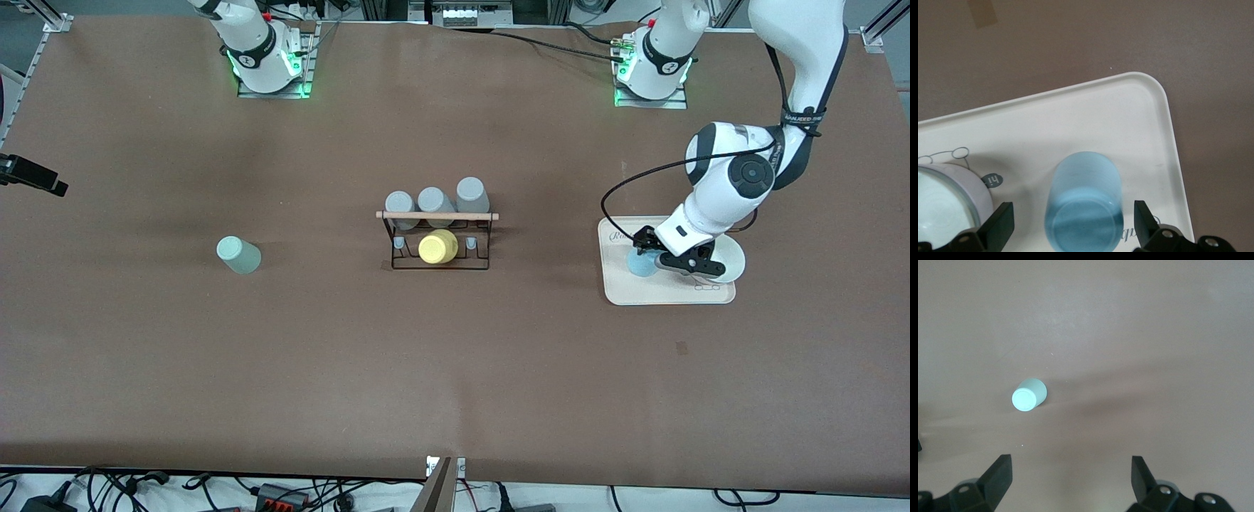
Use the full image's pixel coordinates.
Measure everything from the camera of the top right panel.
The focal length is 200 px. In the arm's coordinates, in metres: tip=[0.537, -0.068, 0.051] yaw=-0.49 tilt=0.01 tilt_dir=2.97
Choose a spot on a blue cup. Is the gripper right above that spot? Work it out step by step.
Blue cup: at (1084, 202)
Spot straight below the gripper: (1074, 205)
Offset right in the picture ≈ 0.009 m
Offset up in the picture ≈ 0.016 m
Picture right, in the arm's axes = (cos(yaw), sin(yaw)) = (cos(-0.49), sin(-0.49)) = (0.882, -0.471)
Picture up, in the arm's axes = (-sin(yaw), cos(yaw)) = (0.471, 0.882)
Move = offset right × picture right + offset up × picture up = 0.009 × (0.882, -0.471) + 0.016 × (0.471, 0.882) = (0.015, 0.010) m
New position = tip + move = (0.537, -0.068) + (0.015, 0.010) = (0.552, -0.058) m
Distance to move = √(0.015² + 0.010²) = 0.018 m
Lined up (within 0.02 m)? 0.018 < 0.02, so yes
